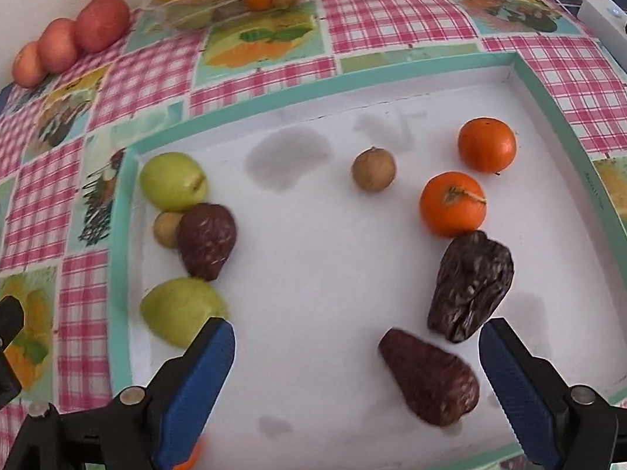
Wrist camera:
A horizontal scan of the image sees the dark wrinkled date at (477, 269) before the small brown round fruit at (373, 169). At which edge, left or right, does the scan finish?
Left.
If the arm must stay on the far side of the small brown round fruit at (373, 169) from the small orange at (487, 142), which side of the small brown round fruit at (373, 169) should it be on, left or right?
Left.
Cropping away the upper part of the picture bit by bit, which of the dark wrinkled date or the small orange at (487, 142) is the last to remain?
The dark wrinkled date.
If arms enter from the left and right edges of the photo and the nearer arm always does the grasp, should the right arm take the dark wrinkled date?
Yes.
In a selfie-style mirrored version of this photo, is the small orange at (487, 142) on the right side?
No.
